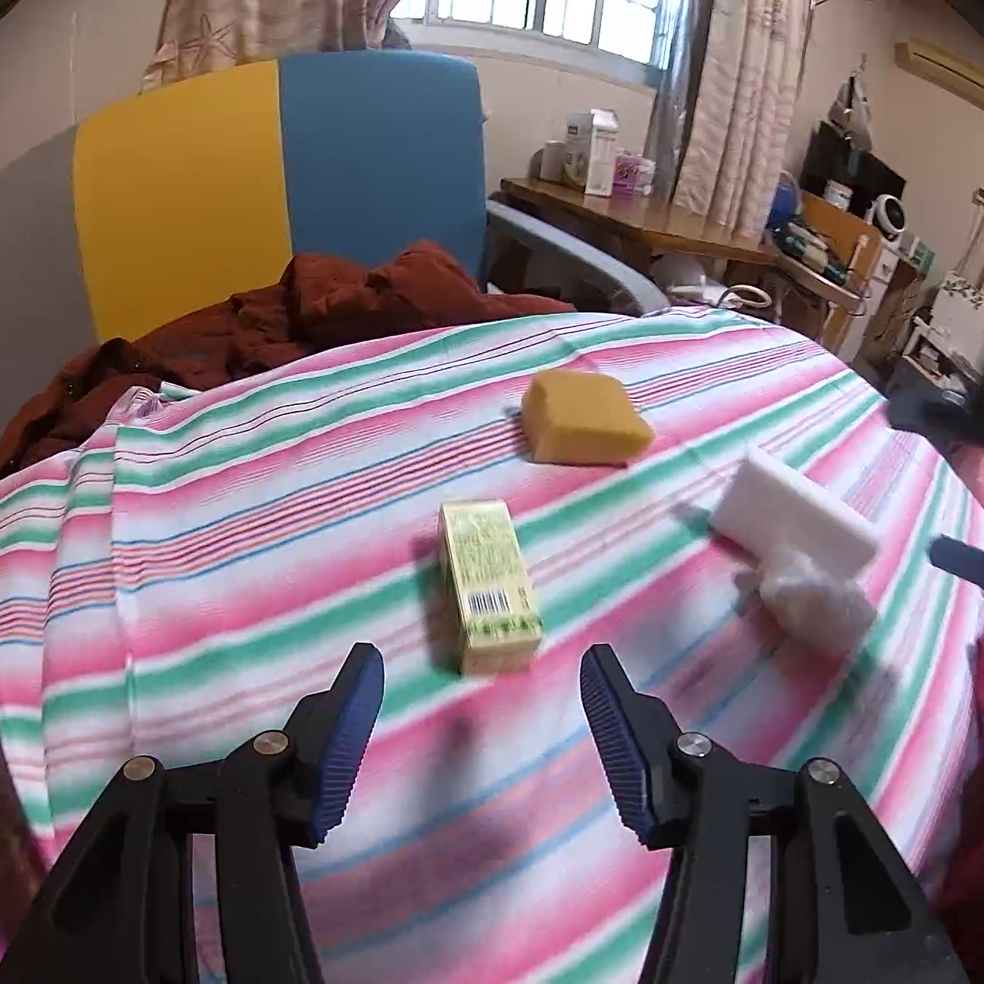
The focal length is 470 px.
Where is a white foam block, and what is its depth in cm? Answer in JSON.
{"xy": [792, 523], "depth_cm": 21.0}
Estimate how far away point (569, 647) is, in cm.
20.1
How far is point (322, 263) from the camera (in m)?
0.551
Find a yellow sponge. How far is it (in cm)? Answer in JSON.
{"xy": [584, 418], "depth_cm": 25.8}
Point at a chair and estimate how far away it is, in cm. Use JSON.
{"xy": [280, 182], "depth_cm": 55.5}
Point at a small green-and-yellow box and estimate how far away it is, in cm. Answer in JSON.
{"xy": [490, 587], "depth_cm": 18.4}
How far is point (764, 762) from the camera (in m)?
0.163
